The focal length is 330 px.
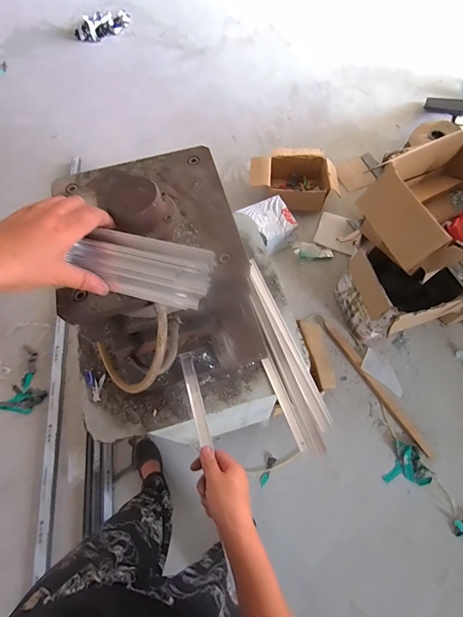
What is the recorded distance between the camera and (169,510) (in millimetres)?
1065

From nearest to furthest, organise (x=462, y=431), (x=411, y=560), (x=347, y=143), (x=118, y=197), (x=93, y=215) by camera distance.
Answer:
(x=93, y=215), (x=118, y=197), (x=411, y=560), (x=462, y=431), (x=347, y=143)

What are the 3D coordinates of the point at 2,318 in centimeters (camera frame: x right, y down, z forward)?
(-107.4, 4.5, 154.1)

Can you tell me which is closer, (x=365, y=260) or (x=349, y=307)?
(x=365, y=260)

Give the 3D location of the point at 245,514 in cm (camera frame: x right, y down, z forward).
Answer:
(1.8, 26.2, 41.6)

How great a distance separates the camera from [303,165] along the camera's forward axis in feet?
6.078

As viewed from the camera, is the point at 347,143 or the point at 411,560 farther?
the point at 347,143

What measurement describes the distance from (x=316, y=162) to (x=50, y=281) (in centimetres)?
181.9

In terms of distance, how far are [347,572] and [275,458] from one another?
1.484 ft

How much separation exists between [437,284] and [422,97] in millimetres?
1605

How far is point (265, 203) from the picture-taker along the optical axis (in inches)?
65.91

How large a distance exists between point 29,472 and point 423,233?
1.707 meters

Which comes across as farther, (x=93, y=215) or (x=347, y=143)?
(x=347, y=143)

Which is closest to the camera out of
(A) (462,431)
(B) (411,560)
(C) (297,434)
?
(C) (297,434)

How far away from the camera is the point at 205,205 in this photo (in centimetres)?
42.1

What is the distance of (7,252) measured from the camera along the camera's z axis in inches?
11.40

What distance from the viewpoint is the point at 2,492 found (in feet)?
4.364

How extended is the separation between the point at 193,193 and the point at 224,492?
39.1 centimetres

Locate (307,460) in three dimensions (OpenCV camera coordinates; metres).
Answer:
(0.314, 0.626, 1.351)

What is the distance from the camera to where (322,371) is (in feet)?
4.459

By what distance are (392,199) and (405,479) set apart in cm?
106.0

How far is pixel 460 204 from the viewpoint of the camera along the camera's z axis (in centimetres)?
118.2

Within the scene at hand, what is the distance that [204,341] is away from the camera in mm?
557
